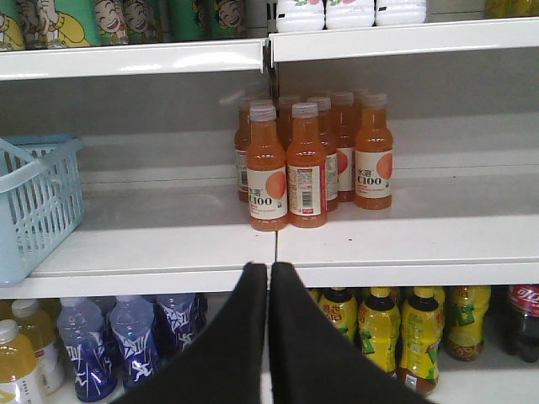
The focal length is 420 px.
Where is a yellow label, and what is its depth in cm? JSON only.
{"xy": [379, 326], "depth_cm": 66.8}
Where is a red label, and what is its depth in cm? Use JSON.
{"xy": [523, 295], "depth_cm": 73.0}
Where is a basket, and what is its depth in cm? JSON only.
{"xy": [42, 209], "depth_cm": 60.8}
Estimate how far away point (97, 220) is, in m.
0.750
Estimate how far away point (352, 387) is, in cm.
6.2
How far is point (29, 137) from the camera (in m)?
0.735
